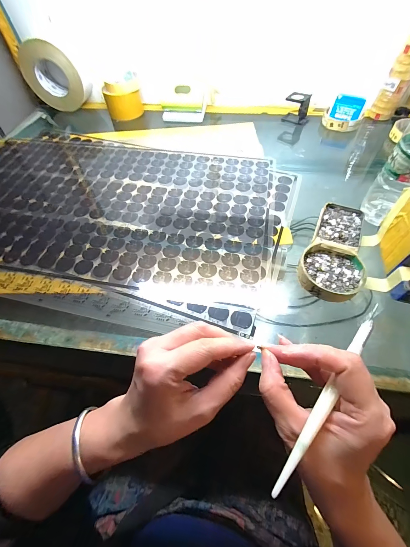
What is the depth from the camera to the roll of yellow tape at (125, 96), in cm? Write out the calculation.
Edges: (118, 72), (126, 121)
Physical size parallel to the image plane ≈ 12.1 cm
Size in pixels = √((126 − 118)² + (121 − 72)²) = 50 px
Focal length ≈ 250 px
Distance = focal length × physical size ÷ size in pixels = 250 × 12.1 ÷ 50 = 60.5 cm
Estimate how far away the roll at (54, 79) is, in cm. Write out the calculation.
Edges: (20, 43), (82, 105)
Physical size parallel to the image plane ≈ 21.8 cm
Size in pixels = √((82 − 20)² + (105 − 43)²) = 88 px
Distance = focal length × physical size ÷ size in pixels = 250 × 21.8 ÷ 88 = 61.9 cm
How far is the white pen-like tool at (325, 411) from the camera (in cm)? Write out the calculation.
Edges: (372, 310), (280, 492)
Physical size parallel to the image plane ≈ 14.3 cm
Size in pixels = √((372 − 280)² + (492 − 310)²) = 204 px
Distance = focal length × physical size ÷ size in pixels = 250 × 14.3 ÷ 204 = 17.5 cm
